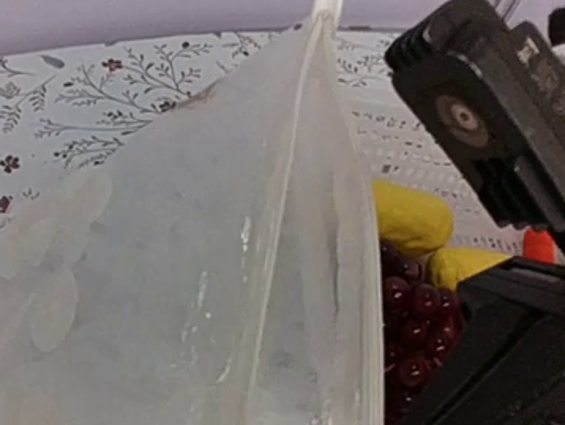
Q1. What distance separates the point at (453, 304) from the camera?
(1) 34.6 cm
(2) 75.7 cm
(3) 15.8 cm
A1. (1)

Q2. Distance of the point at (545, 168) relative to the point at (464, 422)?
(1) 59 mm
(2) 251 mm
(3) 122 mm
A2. (1)

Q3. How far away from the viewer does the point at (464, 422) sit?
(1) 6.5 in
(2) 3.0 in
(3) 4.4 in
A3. (3)

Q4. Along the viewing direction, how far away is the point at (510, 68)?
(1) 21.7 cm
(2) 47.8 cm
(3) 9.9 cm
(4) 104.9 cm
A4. (3)

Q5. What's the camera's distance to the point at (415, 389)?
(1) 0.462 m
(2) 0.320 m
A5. (2)

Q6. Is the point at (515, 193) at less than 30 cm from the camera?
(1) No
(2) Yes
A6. (2)

